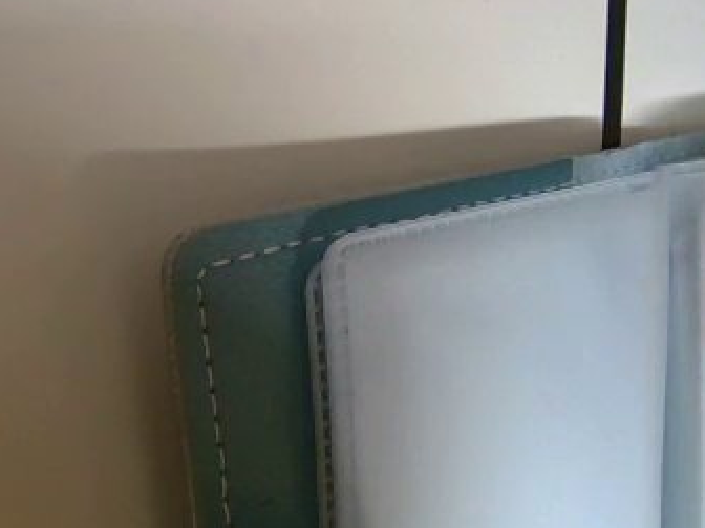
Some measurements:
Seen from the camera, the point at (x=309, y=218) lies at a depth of nine centimetres.
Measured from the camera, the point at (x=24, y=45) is eight centimetres away.
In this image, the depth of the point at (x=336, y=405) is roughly nine centimetres.
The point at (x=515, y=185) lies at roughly ten centimetres from the camera.
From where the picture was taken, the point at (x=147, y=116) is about eight centimetres away.
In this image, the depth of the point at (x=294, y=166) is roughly nine centimetres.
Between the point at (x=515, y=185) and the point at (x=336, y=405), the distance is three centimetres.
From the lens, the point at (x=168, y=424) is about nine centimetres away.
